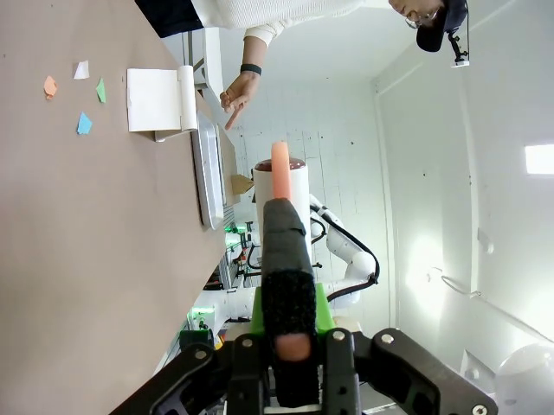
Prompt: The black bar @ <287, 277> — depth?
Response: 4.0 inches.

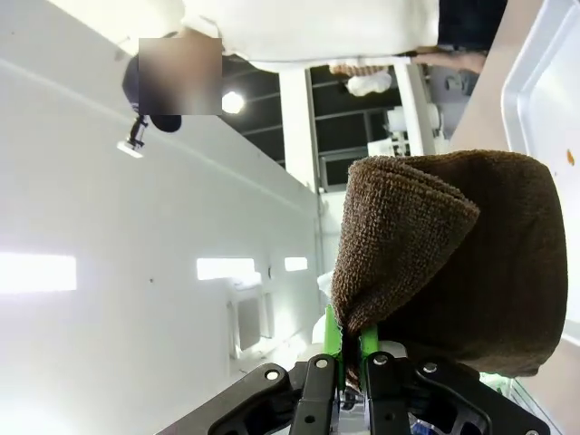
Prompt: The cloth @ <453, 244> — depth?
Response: 4.2 inches.

